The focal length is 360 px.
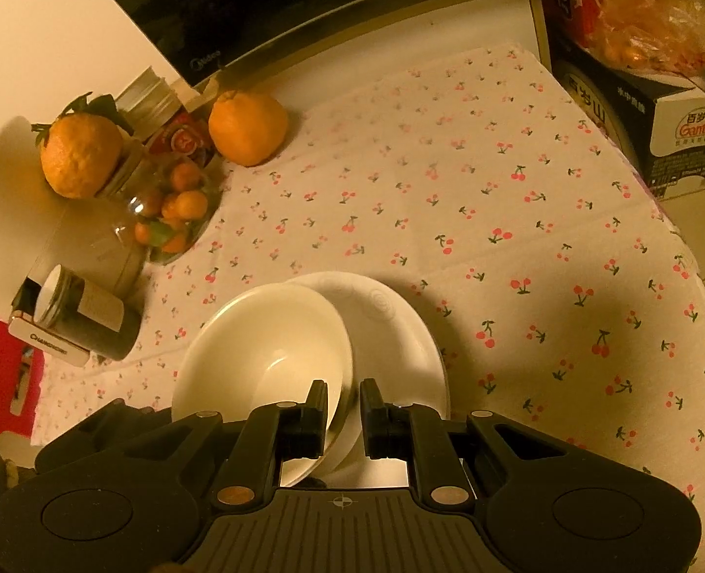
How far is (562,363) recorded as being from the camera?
0.193 meters

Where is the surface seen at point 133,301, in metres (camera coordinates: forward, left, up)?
(0.413, 0.283, -0.018)

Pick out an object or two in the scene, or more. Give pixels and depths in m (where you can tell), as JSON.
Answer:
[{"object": "lidded jar", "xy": [82, 316], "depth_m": 0.316}, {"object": "plate", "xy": [391, 325], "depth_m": 0.185}, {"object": "white kettle", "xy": [0, 218]}]

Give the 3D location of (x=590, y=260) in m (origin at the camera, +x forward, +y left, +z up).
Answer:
(0.212, -0.163, 0.019)

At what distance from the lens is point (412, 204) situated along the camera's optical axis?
0.301 meters

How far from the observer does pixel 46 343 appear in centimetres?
31.6

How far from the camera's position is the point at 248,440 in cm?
7.5

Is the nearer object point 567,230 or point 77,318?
point 567,230

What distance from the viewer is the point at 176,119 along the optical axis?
40.2cm

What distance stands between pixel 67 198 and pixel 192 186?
166 mm

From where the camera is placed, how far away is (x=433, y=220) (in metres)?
0.284

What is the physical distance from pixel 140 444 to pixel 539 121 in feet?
1.206

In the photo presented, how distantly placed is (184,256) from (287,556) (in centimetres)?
41.5

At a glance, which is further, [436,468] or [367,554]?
[436,468]

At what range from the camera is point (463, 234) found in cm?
26.7

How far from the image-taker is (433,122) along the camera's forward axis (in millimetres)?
344

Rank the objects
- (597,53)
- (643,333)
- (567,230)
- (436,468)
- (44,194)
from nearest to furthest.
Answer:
(436,468) → (643,333) → (567,230) → (44,194) → (597,53)

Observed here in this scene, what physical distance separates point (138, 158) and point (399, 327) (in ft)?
1.130
